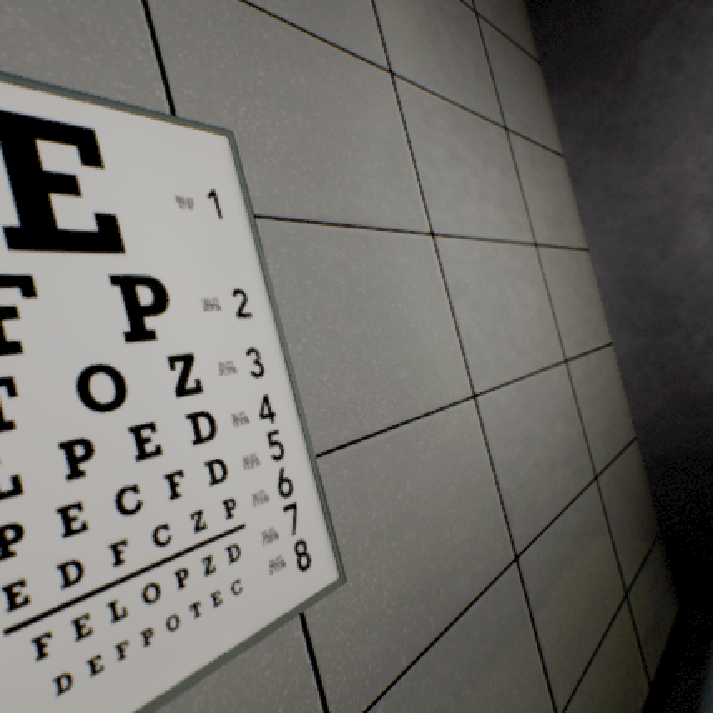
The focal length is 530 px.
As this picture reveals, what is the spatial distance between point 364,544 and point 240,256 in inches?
24.5

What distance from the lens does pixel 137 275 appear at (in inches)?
32.4

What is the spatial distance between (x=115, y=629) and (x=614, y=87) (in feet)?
9.75

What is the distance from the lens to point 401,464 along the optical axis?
1.23 metres

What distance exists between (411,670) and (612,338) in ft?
7.08

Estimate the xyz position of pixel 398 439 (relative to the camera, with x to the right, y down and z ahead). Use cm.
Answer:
(9, 20, 124)

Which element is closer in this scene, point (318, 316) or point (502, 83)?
point (318, 316)

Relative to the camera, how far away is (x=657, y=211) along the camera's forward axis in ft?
8.45

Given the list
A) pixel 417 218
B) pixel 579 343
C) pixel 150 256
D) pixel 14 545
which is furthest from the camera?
pixel 579 343

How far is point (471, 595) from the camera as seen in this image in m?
1.32

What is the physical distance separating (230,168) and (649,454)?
2.52 metres

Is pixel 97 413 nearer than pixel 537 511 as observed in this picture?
Yes

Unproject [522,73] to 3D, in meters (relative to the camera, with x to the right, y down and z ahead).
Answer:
(0.76, -1.29, 2.58)

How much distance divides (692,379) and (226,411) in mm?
2438

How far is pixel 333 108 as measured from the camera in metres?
1.35

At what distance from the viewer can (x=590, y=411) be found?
2292 millimetres

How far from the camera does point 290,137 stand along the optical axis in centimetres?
120

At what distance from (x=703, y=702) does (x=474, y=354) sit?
38.7 inches

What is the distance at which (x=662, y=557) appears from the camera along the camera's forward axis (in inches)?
103

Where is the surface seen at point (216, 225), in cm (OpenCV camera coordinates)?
(-25, -23, 97)

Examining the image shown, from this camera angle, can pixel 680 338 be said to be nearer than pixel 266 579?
No

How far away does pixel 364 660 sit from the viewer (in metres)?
1.00

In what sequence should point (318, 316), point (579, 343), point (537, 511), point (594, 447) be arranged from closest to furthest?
point (318, 316) → point (537, 511) → point (594, 447) → point (579, 343)
